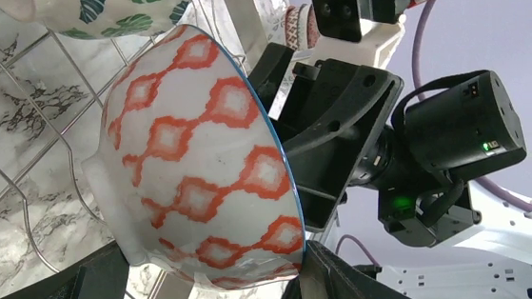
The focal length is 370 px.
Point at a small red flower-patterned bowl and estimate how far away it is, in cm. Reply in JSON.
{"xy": [187, 173], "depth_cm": 11.2}
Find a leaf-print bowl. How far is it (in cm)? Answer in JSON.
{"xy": [80, 3], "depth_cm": 14.6}
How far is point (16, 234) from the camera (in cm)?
22.3
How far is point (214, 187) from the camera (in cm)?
11.2
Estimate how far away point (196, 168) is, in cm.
11.2
